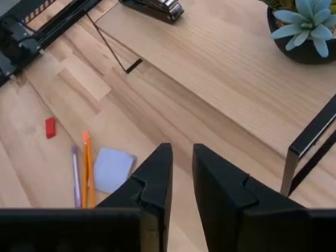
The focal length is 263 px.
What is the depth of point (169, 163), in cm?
8.6
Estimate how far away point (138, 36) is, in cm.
42.6
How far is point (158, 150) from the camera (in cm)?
9.8
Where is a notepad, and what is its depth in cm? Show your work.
Position in the image: (113, 167)
Edges: (104, 193), (118, 150)
Apparent span = sqrt((118 - 104)**2 + (193 - 150)**2) = 45 px
Real span ~ 8.0 cm
Distance from the camera = focal length * real span / apparent span = 263 * 8.0 / 45 = 46.8 cm
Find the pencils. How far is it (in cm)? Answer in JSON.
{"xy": [88, 178], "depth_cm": 48.9}
